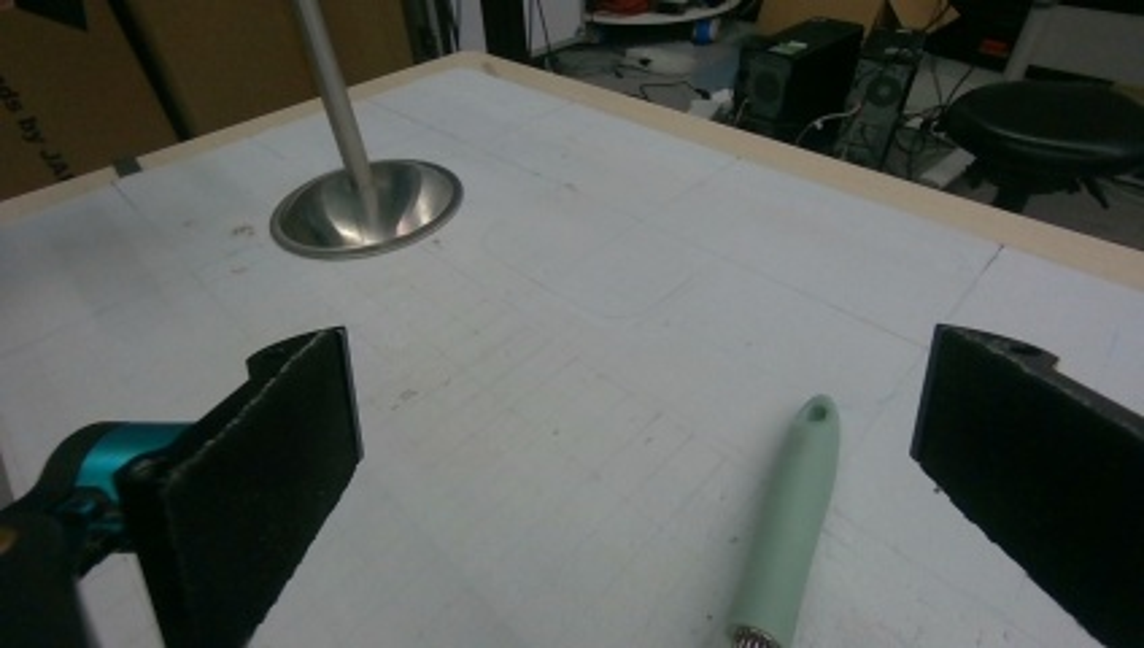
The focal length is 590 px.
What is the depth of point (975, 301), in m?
0.337
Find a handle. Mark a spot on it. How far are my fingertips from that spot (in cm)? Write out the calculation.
Where the fingertips would meet: at (617, 357), depth ≈ 11.2 cm
Handle: at (789, 519), depth ≈ 21.9 cm
Forward = object depth − fingertip depth = 21.9 − 11.2 = 10.7 cm
Right of the fingertips ≈ 7.3 cm
Down from the fingertips ≈ 6.7 cm
Total distance = √(forward² + right² + down²) = √(10.7² + 7.3² + 6.7²) = 14.6 cm
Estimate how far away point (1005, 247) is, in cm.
37.6
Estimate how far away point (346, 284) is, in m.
0.382
